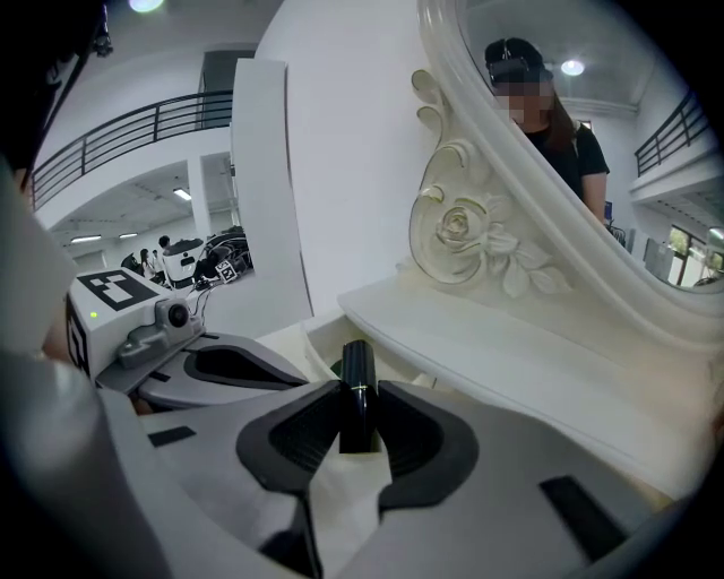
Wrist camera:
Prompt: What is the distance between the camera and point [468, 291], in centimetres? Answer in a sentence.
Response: The range from the camera to point [468, 291] is 20.5 cm.

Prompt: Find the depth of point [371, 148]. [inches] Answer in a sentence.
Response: Seen from the camera, point [371, 148] lies at a depth of 11.7 in.

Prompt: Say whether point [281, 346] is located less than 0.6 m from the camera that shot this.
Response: yep

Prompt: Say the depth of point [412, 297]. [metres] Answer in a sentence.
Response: In camera coordinates, point [412, 297] has a depth of 0.234 m.

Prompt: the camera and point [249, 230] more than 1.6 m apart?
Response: nope

